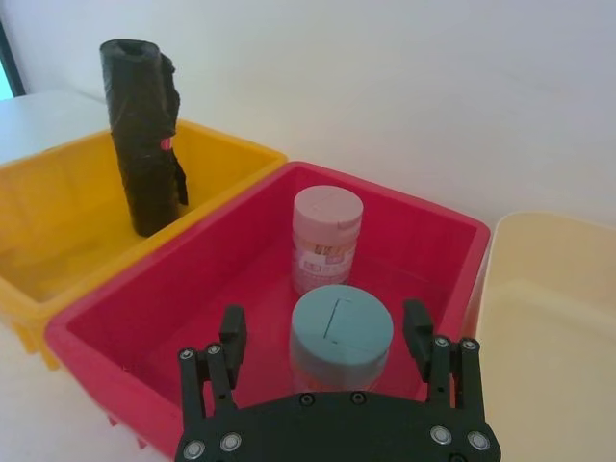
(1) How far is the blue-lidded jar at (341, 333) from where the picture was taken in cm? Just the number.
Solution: 17.7
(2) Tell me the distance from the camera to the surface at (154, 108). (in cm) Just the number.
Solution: 28.1
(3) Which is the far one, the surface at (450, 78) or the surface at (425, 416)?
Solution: surface at (450, 78)
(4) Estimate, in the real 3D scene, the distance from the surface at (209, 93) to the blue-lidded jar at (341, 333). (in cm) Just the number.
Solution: 41.2
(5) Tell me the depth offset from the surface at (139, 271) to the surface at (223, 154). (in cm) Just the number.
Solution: 16.3
